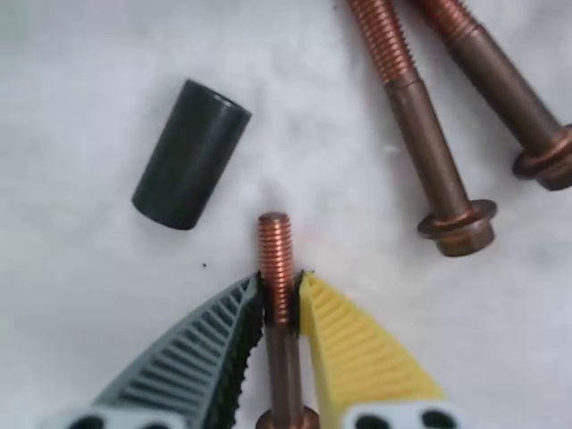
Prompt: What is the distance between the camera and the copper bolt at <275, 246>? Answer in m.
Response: The camera is 0.114 m from the copper bolt at <275, 246>.

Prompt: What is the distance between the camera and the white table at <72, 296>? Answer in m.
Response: The camera is 0.125 m from the white table at <72, 296>.

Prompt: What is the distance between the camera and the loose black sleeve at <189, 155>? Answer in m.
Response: The camera is 0.100 m from the loose black sleeve at <189, 155>.

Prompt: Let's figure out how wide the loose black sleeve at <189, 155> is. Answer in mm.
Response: Close to 19 mm.

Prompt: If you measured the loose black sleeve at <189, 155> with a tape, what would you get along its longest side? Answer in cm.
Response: Maybe 3.6 cm.

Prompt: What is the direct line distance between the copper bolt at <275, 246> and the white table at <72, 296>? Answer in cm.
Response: approx 6.5 cm

